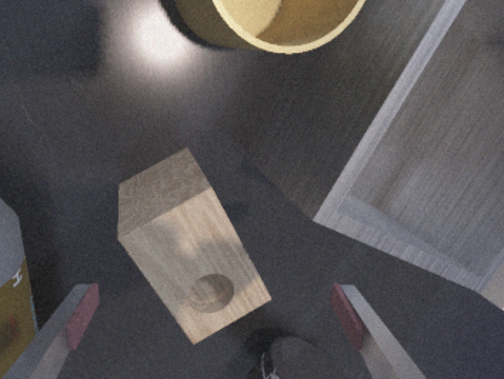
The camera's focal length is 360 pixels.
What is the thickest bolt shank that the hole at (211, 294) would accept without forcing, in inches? ~0.8in
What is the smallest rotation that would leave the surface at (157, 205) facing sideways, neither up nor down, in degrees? ~0 degrees
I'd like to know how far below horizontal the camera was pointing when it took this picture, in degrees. ~60 degrees
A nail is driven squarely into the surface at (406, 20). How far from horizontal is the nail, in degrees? ~0 degrees
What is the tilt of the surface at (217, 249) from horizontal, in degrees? ~0 degrees
